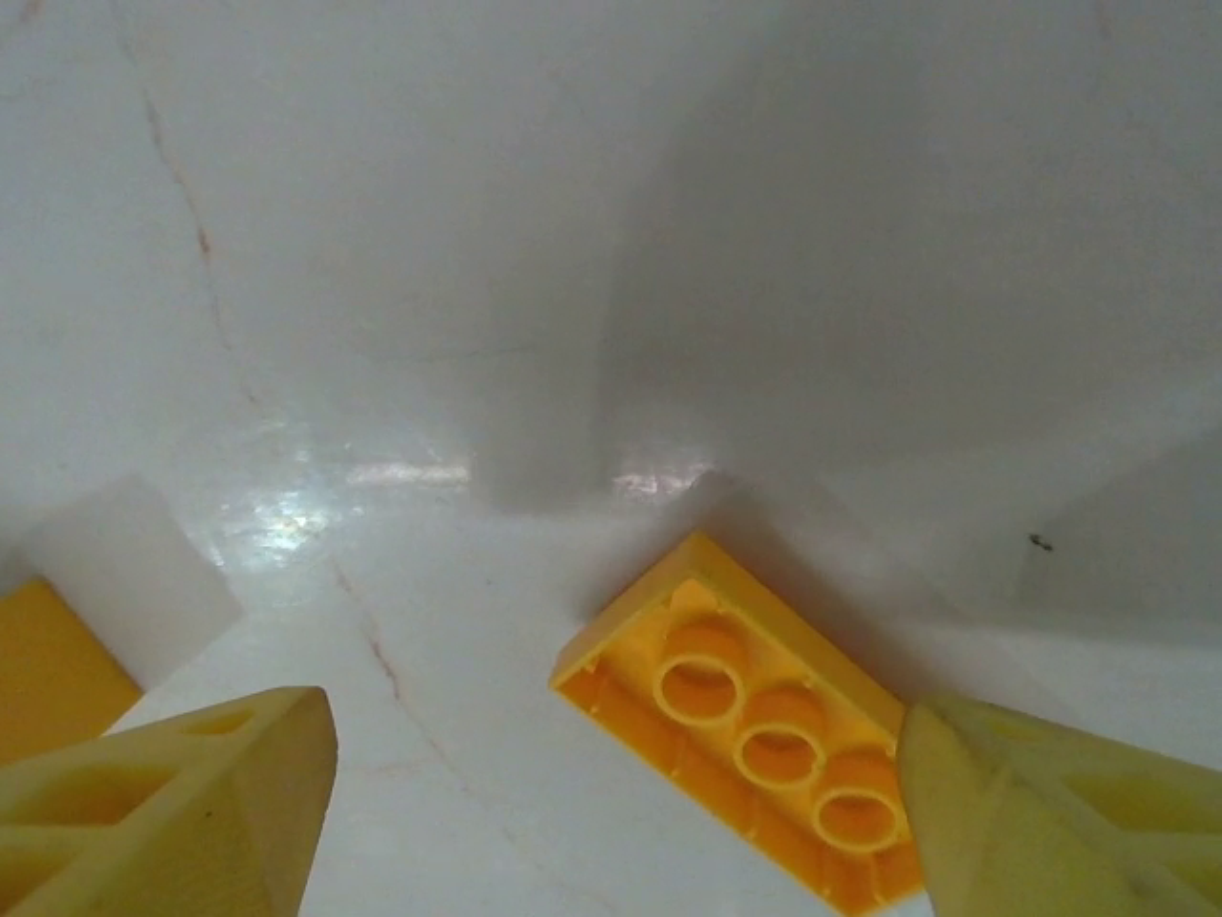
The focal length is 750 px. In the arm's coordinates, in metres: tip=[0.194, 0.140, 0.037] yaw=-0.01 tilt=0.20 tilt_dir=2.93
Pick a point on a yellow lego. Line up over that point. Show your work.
Yellow lego: pixel (701, 669)
Spot straight below the gripper: (640, 646)
Offset right in the image ≈ 0.009 m
Offset up in the image ≈ -0.005 m
Image right, in the arm's axes = (cos(yaw), sin(yaw)) = (cos(-0.01), sin(-0.01)) = (1.000, -0.010)
Image up, in the arm's axes = (-sin(yaw), cos(yaw)) = (0.010, 1.000)
Move = offset right × image right + offset up × image up = 0.009 × (1.000, -0.010) + (-0.005) × (0.010, 1.000) = (0.009, -0.005) m
Target = tip + move = (0.194, 0.140) + (0.009, -0.005) = (0.203, 0.135) m
Distance to move = √(0.009² + (-0.005)²) = 0.010 m
Lined up before the move (within 0.02 m)? 0.010 < 0.02, so yes
